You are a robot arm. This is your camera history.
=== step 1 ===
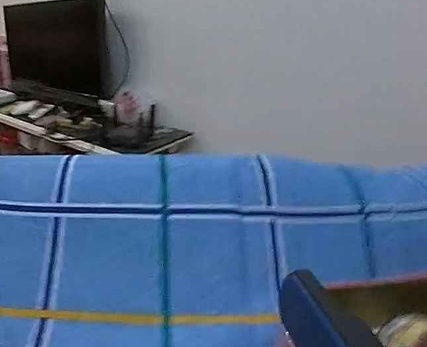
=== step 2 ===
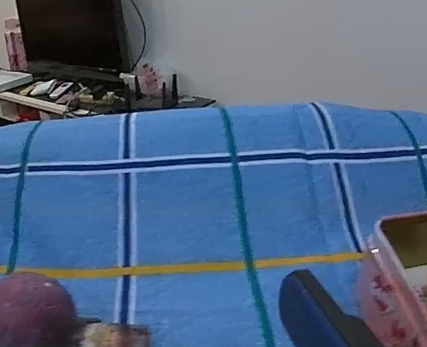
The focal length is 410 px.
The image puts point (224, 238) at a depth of 26.4 centimetres.
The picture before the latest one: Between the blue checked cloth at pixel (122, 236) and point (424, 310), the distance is 22.2 centimetres.
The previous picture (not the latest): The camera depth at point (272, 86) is 137.7 centimetres.
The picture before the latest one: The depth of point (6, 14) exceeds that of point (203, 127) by 24.9 centimetres.
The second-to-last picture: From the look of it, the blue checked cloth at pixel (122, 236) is 27.4 centimetres from the camera.
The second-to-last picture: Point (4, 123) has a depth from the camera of 170.4 centimetres.
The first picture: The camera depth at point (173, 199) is 29.6 centimetres.
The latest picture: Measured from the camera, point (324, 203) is 28.5 centimetres away.
